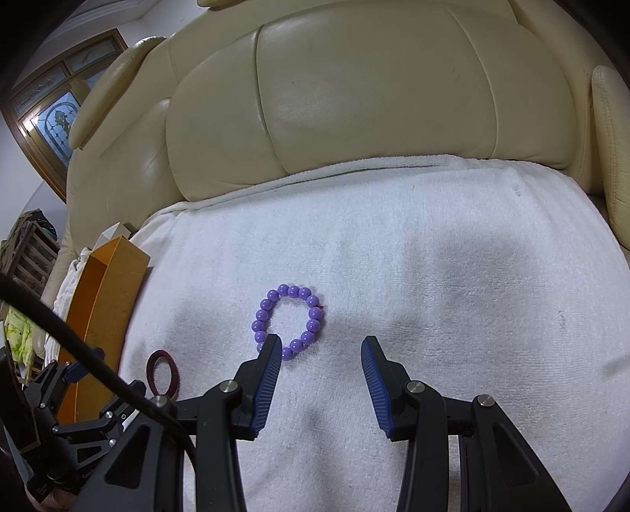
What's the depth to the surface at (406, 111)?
around 0.207 metres
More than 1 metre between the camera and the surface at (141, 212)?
nope
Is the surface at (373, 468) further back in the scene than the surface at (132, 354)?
nope
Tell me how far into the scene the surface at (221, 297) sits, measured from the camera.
around 0.213 metres
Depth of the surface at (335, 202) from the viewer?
around 0.238 metres
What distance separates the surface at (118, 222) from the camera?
around 0.415 metres
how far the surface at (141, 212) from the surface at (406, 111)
around 0.516 metres
